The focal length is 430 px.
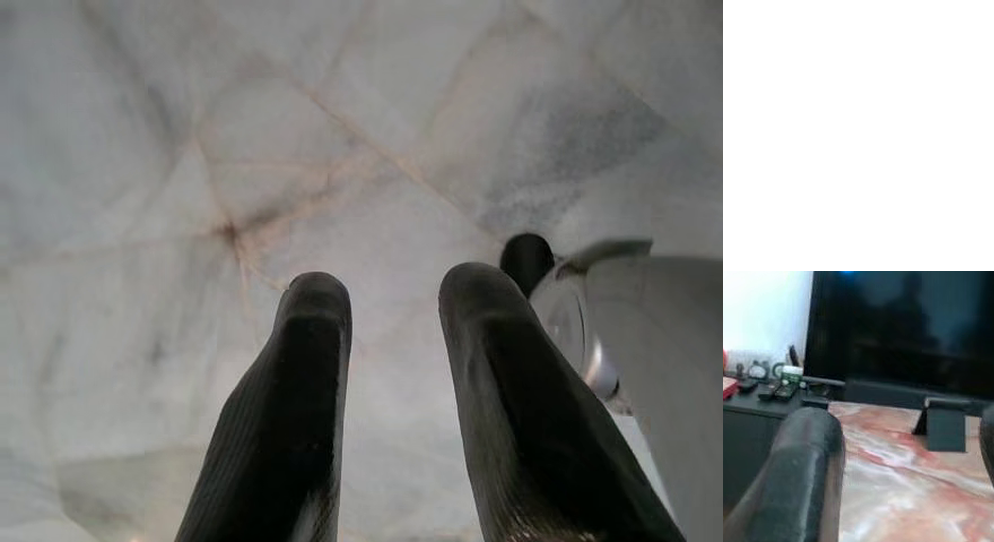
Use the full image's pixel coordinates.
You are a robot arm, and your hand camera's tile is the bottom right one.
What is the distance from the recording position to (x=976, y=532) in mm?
436

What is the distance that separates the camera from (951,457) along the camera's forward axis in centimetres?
64.8

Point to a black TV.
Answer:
(977, 307)

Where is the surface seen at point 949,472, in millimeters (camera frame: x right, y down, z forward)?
(124, 91, 585)

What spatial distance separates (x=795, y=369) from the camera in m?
1.579

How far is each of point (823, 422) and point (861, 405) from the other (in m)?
0.794

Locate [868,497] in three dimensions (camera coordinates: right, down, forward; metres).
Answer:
(0.011, 0.103, 0.485)

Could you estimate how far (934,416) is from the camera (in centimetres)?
65.9

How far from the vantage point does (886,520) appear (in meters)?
0.440

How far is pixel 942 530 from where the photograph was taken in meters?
0.432

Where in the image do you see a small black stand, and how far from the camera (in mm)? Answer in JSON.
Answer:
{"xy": [947, 426], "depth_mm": 663}

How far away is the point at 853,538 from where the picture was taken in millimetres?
397

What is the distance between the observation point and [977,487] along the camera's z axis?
0.549 meters

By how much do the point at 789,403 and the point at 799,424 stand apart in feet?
4.357

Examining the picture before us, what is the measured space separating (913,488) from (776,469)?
0.469m
